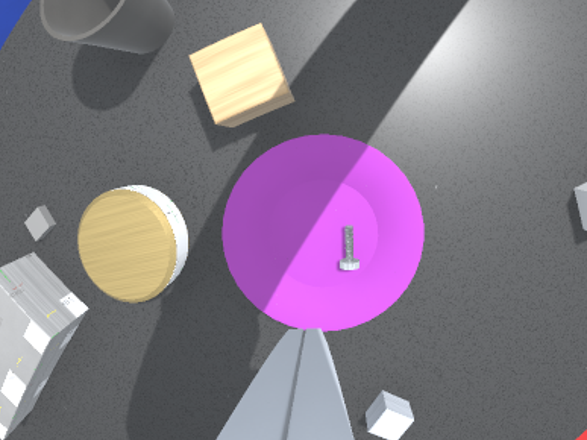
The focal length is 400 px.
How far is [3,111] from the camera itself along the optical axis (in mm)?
292

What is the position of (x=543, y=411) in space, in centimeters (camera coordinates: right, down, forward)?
(24.9, 18.9, 30.6)

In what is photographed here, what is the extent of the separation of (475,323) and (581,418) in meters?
0.200

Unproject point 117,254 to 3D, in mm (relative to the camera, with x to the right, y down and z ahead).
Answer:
(-129, 22, 269)

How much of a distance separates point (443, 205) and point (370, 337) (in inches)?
4.71

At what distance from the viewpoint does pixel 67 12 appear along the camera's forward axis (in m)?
0.207

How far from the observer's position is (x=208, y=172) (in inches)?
11.39

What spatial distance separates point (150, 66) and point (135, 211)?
0.370ft

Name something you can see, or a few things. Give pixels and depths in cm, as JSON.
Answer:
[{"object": "block", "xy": [389, 416], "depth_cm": 28.5}, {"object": "plate", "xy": [308, 232], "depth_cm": 28.8}, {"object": "cube", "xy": [241, 78], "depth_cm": 22.9}, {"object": "bolt", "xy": [349, 252], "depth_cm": 27.8}, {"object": "can", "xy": [132, 243], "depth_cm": 26.7}]

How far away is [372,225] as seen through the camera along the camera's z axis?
283mm

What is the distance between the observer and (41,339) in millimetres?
258

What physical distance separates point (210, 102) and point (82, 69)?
143mm

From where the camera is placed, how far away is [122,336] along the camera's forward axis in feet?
1.053

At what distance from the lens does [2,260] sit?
319 mm

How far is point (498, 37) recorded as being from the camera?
0.831ft
